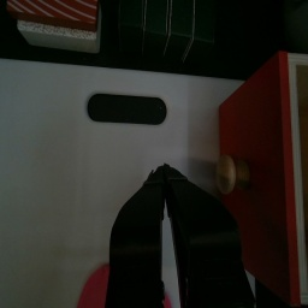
- Relative to the camera, is the spot at pixel column 219, row 18 farther off than the spot at pixel column 104, row 236?
- yes
- How far from the white cutting board at column 72, row 180 is the spot at pixel column 297, row 24? Report lengths in metres. Reply in plain English.
- Roughly 0.270 meters.
- Let me know the depth of the white cutting board at column 72, row 180. Report lengths in metres. Reply in plain English.
- 0.188 meters from the camera.
- How far apart, point to point, are the spot at pixel column 48, row 193 and the spot at pixel column 147, row 13? Report lengths in metres. Reply in plain English.
- ~0.162 meters
- How far off is the spot at pixel column 48, row 193 from whoever took this picture? Report lengths in metres. Reply in plain English.
- Approximately 0.184 meters.
- Say the depth of the spot at pixel column 27, row 275. Report lengths in metres. Reply in plain English.
- That's 0.175 meters.
